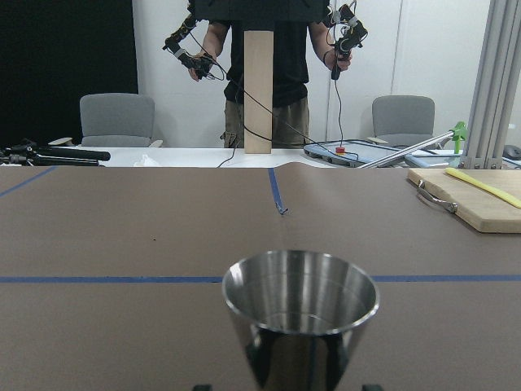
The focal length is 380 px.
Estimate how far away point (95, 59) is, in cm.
227.6
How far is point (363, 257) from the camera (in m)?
0.385
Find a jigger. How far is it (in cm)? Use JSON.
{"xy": [301, 305], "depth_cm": 14.1}
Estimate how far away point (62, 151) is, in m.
0.945
